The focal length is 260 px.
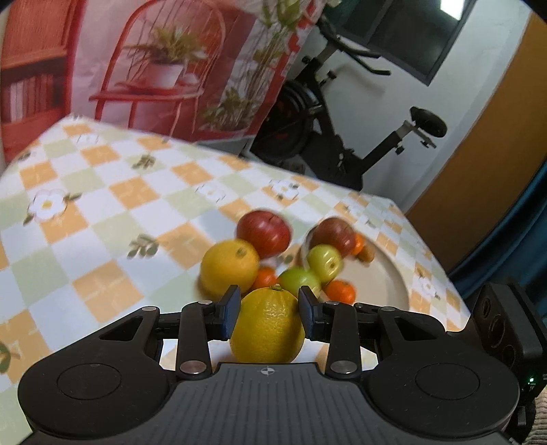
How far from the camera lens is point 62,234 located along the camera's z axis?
0.210 metres

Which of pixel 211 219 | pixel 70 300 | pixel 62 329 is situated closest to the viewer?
pixel 62 329

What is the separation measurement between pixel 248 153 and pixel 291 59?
605 mm

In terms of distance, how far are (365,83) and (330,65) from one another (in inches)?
10.21

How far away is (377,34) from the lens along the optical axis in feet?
3.850

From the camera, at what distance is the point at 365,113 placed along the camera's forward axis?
4.421ft

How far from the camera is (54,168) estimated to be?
26.0 centimetres

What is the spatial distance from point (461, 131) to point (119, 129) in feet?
5.155

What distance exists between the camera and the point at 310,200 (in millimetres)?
483

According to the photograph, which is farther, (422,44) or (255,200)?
(422,44)

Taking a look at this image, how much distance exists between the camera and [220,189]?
389 mm

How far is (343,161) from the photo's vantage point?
1.251 metres

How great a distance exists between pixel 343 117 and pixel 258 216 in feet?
4.663

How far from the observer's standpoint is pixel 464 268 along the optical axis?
817 millimetres

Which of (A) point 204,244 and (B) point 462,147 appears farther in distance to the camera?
(B) point 462,147

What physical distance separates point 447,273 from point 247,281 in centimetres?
101.6

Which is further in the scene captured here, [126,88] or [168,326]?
[126,88]

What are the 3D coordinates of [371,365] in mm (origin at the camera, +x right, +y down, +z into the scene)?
(119, 153, 248)

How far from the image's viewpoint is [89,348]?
5.7 cm

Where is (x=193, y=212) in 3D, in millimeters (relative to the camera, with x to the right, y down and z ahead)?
(-99, -26, 327)

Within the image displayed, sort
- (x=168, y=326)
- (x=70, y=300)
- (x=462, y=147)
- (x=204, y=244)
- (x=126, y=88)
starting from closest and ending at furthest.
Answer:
(x=168, y=326), (x=70, y=300), (x=204, y=244), (x=126, y=88), (x=462, y=147)

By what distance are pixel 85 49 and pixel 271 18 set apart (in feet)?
2.400

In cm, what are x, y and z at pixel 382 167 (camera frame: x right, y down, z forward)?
(69.9, -39.1, 142.6)
